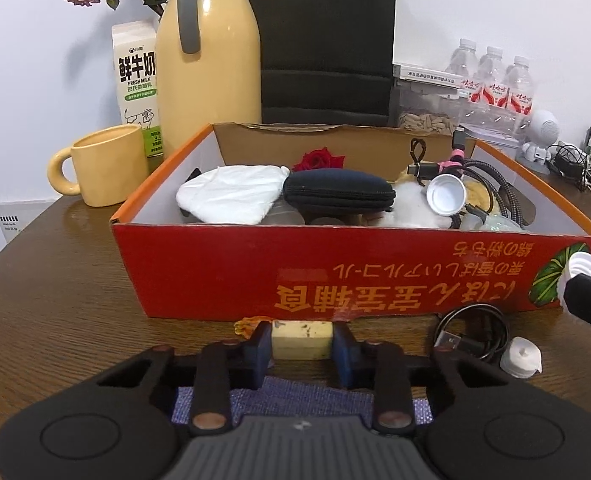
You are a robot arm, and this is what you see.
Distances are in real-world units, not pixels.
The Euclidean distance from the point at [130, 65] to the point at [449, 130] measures 505 mm.
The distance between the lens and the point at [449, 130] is 440 mm.
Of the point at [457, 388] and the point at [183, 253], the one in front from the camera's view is the point at [457, 388].
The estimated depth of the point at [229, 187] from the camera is 213 mm.
